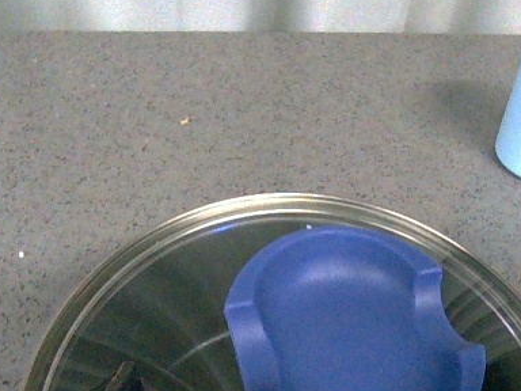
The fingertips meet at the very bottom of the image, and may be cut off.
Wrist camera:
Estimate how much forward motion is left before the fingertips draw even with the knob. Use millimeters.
~23 millimeters
